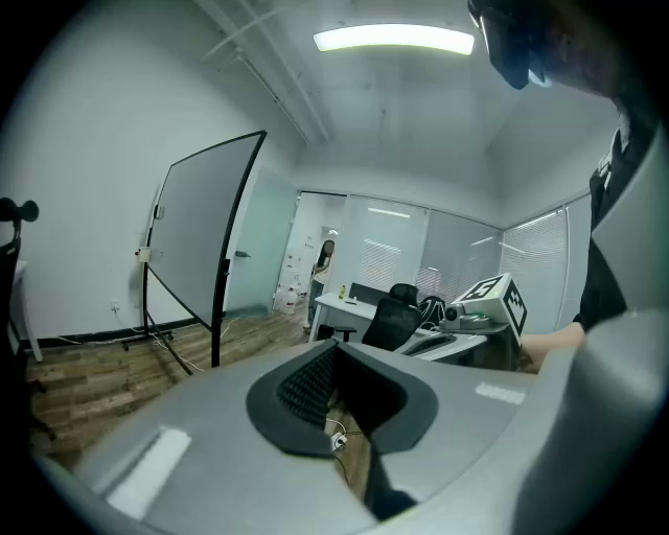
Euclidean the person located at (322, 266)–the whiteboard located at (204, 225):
2.09 metres
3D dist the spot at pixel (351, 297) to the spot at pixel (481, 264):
2.10 metres
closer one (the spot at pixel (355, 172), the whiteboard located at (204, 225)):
the whiteboard located at (204, 225)
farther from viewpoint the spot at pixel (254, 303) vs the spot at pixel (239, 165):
the spot at pixel (254, 303)
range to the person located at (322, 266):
2.64 metres
